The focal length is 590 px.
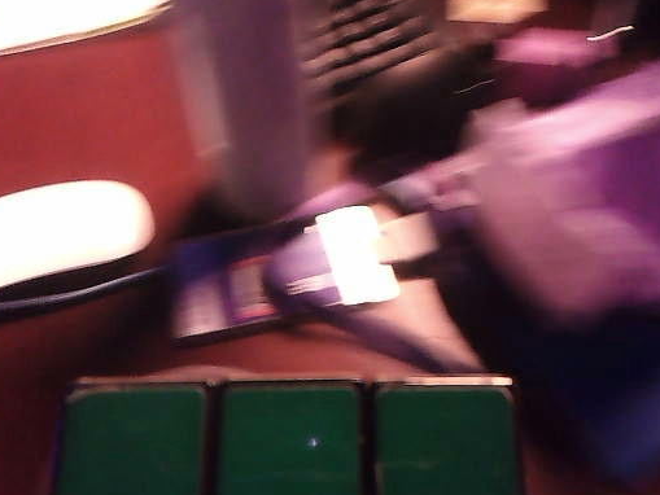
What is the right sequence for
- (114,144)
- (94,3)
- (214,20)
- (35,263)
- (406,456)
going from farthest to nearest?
(94,3) > (114,144) > (35,263) > (214,20) > (406,456)

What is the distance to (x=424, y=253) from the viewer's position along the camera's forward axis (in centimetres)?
31.5

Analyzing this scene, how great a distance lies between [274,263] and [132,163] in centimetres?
12.4

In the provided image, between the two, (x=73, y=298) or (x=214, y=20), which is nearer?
(x=214, y=20)

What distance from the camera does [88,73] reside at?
432 millimetres

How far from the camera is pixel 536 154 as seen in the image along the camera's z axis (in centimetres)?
24.9

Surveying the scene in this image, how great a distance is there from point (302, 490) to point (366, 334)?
22.2 cm

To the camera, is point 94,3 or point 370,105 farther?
point 94,3

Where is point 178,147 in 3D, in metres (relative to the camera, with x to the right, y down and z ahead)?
(-0.097, -0.064, 0.385)

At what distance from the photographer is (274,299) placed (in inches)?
12.08

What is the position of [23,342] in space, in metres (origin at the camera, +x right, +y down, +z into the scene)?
(-0.149, 0.047, 0.298)

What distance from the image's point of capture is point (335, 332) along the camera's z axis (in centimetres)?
29.8

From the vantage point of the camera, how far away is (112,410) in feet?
0.26

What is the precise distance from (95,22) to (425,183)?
0.28m

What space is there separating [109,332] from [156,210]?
82 mm

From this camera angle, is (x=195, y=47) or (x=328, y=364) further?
(x=328, y=364)

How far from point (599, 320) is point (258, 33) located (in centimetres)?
20.5

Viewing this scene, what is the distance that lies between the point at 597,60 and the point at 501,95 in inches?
2.65

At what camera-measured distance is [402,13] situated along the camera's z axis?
0.40m

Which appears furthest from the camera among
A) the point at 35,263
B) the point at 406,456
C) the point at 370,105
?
the point at 370,105

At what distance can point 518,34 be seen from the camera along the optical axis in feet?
1.41

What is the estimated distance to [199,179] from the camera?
0.37m

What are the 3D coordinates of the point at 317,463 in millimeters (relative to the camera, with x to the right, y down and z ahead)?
(-2, 27, 75)
